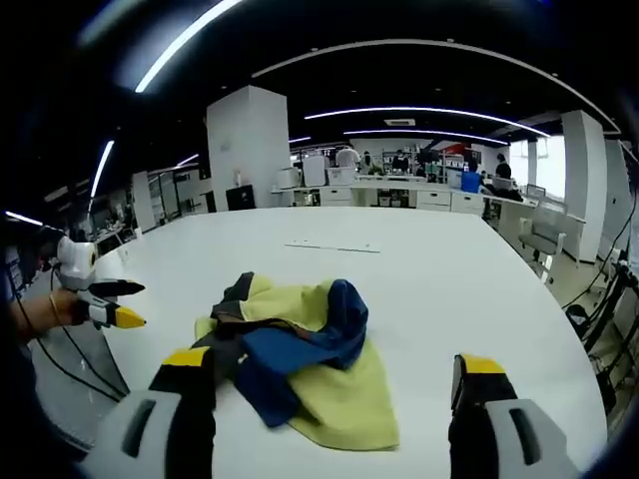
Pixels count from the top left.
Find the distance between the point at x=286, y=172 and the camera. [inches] 103.3
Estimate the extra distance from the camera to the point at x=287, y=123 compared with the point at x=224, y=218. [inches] 76.5
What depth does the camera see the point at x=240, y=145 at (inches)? 102.2
